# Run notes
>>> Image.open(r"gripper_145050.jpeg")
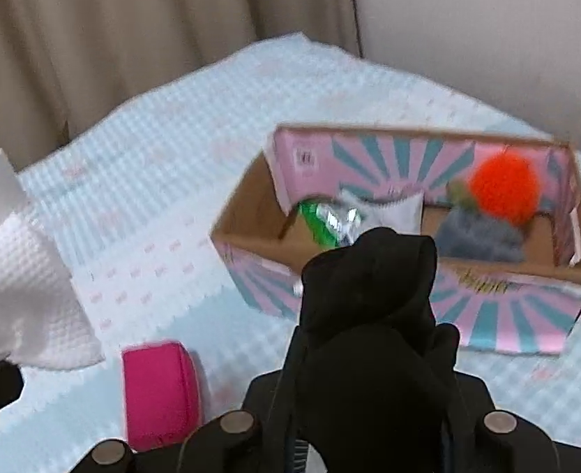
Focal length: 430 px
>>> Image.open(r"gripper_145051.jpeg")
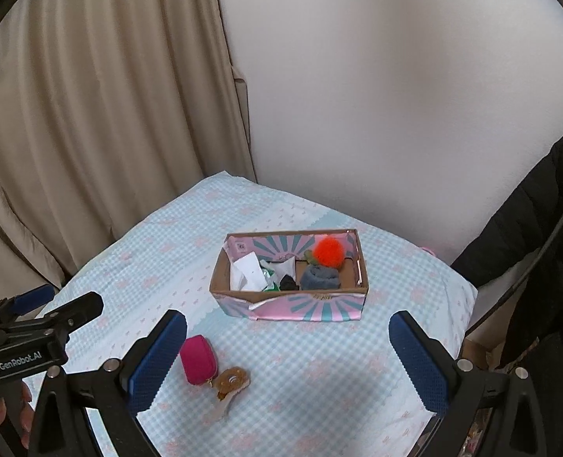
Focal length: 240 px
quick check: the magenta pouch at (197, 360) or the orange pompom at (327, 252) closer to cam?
the magenta pouch

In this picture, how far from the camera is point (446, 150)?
51.6cm

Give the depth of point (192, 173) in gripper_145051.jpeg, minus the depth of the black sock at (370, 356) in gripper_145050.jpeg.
95.9cm

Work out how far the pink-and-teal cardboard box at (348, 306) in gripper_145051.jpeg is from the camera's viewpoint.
45.6cm

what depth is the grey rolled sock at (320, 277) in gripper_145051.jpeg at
49.0cm

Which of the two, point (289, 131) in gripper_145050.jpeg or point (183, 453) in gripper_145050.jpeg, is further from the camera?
point (289, 131) in gripper_145050.jpeg

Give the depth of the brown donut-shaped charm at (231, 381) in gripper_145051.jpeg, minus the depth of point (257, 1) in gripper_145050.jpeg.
-56.2cm

